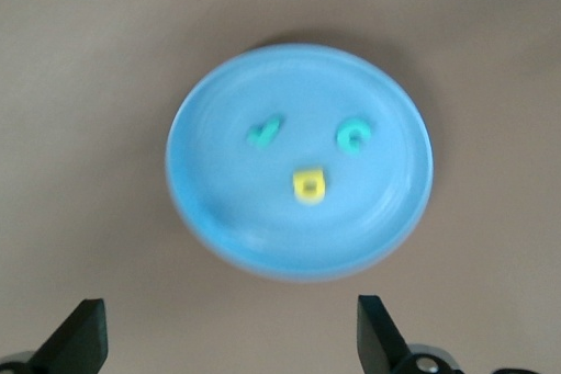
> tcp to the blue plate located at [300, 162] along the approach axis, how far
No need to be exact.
~17 cm
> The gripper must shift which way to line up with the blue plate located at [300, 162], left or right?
right
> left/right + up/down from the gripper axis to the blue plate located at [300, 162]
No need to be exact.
right: 4 cm, up: 3 cm
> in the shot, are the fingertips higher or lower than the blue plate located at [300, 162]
lower
